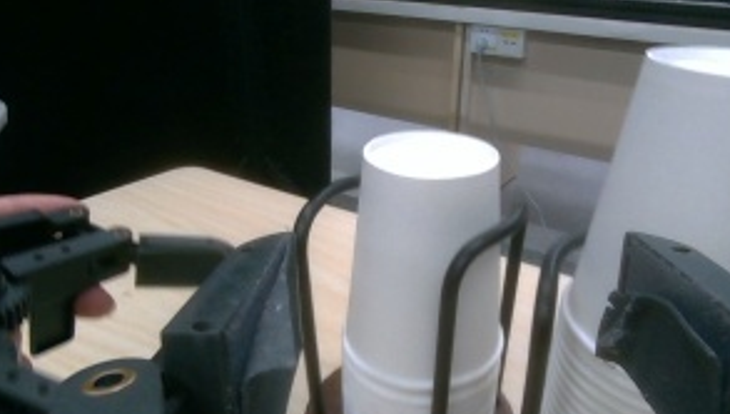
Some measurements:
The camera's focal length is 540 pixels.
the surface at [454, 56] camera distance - 1.687 meters
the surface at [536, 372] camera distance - 0.170 meters
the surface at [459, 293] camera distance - 0.205 meters
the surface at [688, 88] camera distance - 0.131 meters
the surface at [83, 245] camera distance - 0.215 meters
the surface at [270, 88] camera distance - 1.536 meters
